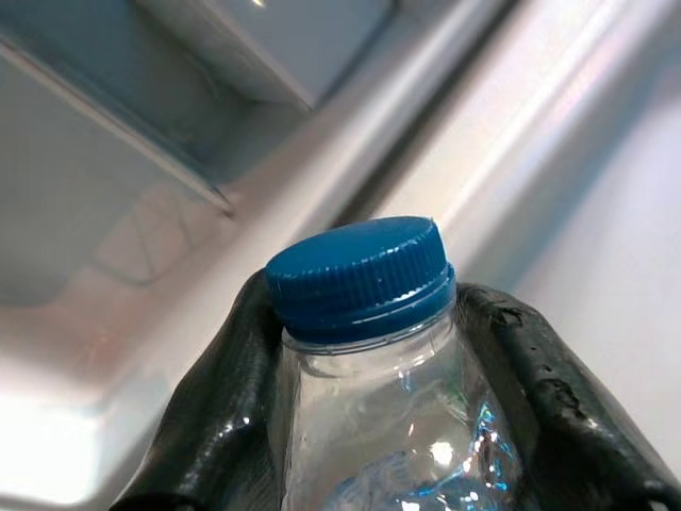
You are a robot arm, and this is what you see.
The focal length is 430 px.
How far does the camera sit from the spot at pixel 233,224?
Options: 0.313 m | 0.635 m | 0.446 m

0.313 m

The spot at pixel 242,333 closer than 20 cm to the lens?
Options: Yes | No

Yes

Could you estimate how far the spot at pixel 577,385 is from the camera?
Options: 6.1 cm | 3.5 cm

6.1 cm

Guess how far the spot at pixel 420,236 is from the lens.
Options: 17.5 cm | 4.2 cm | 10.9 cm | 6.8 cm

6.8 cm

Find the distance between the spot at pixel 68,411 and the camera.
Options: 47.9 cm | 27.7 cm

27.7 cm

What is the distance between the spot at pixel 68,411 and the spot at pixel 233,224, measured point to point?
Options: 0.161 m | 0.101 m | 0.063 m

0.161 m

